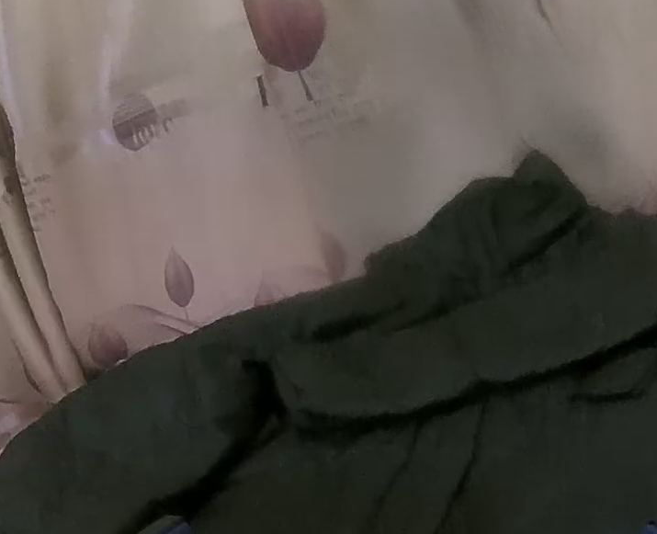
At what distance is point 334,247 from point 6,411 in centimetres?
75.3

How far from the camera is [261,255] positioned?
0.92m

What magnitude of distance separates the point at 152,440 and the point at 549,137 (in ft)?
1.66

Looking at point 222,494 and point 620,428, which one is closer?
point 620,428

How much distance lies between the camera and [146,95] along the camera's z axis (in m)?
0.90

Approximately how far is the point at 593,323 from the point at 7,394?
3.529 ft

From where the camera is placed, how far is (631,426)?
1.126ft

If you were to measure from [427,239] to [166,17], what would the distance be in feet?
1.49

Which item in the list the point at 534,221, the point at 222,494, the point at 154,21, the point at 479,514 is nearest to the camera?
the point at 479,514

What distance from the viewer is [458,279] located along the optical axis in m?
0.70

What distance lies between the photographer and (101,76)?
898mm

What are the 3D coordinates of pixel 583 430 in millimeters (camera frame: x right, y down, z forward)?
(141, 90, 359)

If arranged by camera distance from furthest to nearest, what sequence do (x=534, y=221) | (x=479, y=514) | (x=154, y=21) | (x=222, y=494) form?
(x=154, y=21) > (x=534, y=221) > (x=222, y=494) > (x=479, y=514)

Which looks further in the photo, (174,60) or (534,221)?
(174,60)

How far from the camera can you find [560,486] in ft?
1.01

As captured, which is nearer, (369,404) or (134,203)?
(369,404)

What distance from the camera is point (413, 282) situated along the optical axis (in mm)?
687

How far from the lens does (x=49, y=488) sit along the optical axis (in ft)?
1.38

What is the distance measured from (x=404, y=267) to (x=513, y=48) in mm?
260

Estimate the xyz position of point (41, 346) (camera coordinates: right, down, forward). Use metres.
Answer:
(-0.444, 0.110, 0.997)

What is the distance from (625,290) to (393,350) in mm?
180

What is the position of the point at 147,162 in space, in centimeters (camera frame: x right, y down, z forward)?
(-25.2, -14.8, 93.4)

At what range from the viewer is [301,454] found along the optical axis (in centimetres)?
44.5
